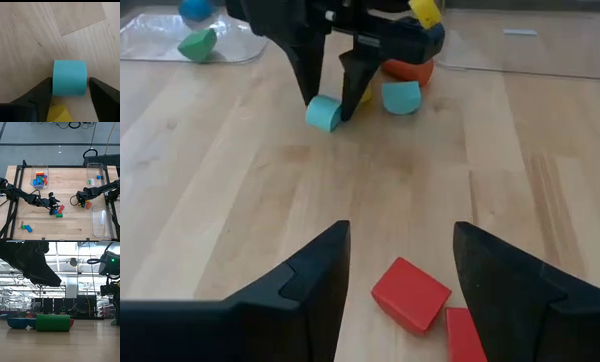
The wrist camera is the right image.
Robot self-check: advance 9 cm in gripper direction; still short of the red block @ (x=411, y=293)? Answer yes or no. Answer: no
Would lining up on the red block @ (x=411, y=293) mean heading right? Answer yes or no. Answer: yes
